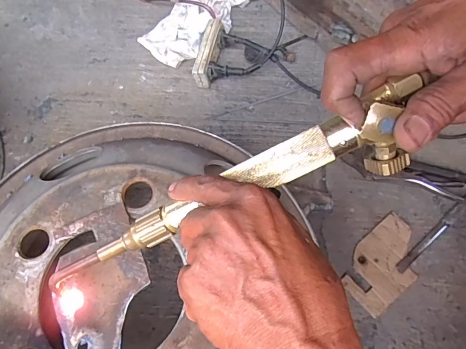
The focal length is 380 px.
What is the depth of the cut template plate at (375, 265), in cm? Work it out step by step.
Edges: (346, 293), (411, 230)
True size: about 13.7 cm
Size in the image = sqrt((411 - 346)^2 + (293 - 230)^2) = 91 px
Depth = focal length * true size / size in the image = 380 * 13.7 / 91 = 57.2 cm
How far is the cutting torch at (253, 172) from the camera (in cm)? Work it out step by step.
Edges: (56, 282), (431, 77)
True size: about 31.1 cm
Size in the image = sqrt((431 - 56)^2 + (282 - 77)^2) = 427 px
Depth = focal length * true size / size in the image = 380 * 31.1 / 427 = 27.7 cm
